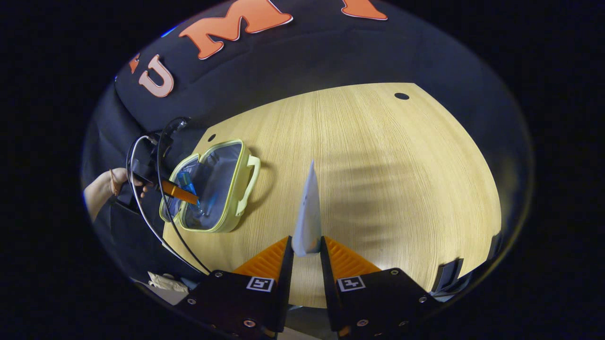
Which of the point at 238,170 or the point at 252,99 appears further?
the point at 252,99

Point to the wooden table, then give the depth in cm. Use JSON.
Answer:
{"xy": [401, 179], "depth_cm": 26.6}

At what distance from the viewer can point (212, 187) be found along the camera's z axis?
40.5 cm

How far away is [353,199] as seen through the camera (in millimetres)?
281

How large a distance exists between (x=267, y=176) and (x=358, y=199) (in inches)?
8.94

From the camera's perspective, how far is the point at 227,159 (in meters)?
0.446

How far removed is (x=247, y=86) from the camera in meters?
0.495

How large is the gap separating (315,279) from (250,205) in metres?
0.242

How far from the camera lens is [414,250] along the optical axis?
0.184 meters

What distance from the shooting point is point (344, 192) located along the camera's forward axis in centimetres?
29.6

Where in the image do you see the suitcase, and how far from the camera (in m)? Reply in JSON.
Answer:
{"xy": [246, 179], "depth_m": 0.345}

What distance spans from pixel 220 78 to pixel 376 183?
682mm

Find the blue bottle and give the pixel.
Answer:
(185, 182)

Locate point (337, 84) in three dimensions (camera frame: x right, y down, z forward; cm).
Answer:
(13.8, -40.3, 49.8)

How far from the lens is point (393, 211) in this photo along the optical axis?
0.789ft

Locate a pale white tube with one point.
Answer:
(309,212)

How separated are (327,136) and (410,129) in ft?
0.777

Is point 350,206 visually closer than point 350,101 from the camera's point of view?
Yes

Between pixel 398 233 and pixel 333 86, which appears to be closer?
pixel 398 233

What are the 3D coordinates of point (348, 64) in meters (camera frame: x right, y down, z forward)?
(0.162, -0.447, 0.396)

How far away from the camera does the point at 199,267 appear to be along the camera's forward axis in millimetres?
286
